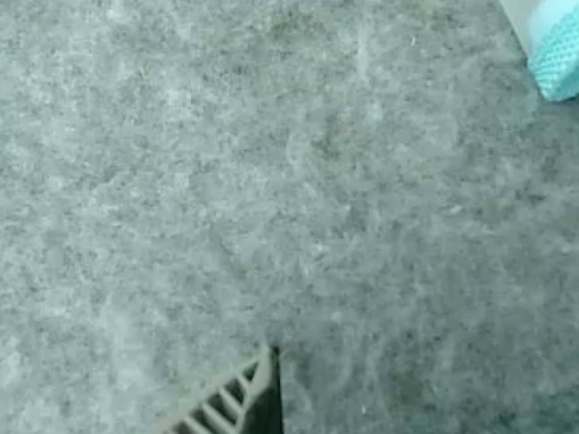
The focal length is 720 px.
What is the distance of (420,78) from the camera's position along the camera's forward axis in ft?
0.545

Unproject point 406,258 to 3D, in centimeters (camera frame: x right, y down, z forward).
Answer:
(2.5, 0.9, 15.4)

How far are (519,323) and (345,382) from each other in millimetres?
38

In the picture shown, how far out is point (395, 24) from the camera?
0.564ft

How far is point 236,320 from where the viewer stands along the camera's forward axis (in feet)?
0.520

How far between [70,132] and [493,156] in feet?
0.332

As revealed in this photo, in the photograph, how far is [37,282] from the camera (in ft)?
0.565

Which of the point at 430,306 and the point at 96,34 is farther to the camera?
the point at 96,34

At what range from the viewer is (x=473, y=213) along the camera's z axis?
15.3 centimetres

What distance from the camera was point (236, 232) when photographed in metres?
0.165

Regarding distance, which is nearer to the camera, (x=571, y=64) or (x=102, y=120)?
(x=571, y=64)

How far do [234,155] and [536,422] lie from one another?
0.089 metres

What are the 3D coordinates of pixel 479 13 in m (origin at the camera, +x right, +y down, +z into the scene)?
(0.044, -0.047, 0.168)

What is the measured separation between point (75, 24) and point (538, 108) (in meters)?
0.115

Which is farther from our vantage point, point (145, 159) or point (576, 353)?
point (145, 159)

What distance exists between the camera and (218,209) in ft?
0.550

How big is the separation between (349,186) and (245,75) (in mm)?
39

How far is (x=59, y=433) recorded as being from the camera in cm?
16.0

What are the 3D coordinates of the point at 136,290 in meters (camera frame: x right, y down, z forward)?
(-0.035, 0.017, 0.166)

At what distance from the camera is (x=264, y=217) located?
6.47 inches
